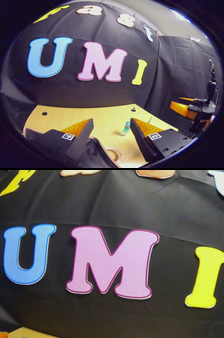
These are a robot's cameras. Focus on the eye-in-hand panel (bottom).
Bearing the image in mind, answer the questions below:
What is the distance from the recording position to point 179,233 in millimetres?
587

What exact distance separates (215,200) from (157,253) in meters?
0.451

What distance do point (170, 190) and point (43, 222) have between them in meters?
0.599

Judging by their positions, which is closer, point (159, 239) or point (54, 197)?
point (159, 239)

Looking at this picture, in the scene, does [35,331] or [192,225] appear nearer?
[192,225]

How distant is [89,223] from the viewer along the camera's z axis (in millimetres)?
636

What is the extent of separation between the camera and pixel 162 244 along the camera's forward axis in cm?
58.9

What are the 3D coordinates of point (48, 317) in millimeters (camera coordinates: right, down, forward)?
(-340, 316, 653)

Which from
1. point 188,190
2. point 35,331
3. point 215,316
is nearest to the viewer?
point 215,316

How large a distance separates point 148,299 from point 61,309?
40.7 cm

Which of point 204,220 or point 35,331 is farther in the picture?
point 35,331

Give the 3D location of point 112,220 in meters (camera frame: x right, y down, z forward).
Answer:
(-0.004, -0.157, 0.624)

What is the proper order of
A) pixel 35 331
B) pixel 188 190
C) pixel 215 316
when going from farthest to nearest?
pixel 35 331
pixel 188 190
pixel 215 316

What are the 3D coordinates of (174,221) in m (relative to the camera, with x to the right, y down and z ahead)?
(0.250, -0.168, 0.596)

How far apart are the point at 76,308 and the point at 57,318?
0.441ft

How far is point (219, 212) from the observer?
0.581 meters

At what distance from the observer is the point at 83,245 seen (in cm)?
62.8

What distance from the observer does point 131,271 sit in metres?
0.591

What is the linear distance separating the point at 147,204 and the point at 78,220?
0.986 feet

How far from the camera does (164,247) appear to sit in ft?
1.924

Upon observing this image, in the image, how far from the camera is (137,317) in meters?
0.579

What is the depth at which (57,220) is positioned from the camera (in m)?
0.660

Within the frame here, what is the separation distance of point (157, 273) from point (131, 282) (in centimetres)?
11.3
